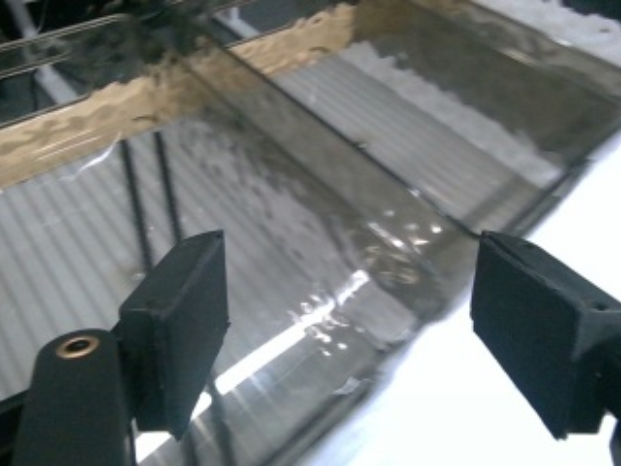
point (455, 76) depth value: 13.2 in.
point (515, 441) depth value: 7.7 in.
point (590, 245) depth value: 10.8 in.
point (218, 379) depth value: 8.0 in.
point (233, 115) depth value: 8.5 in.
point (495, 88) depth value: 12.3 in.
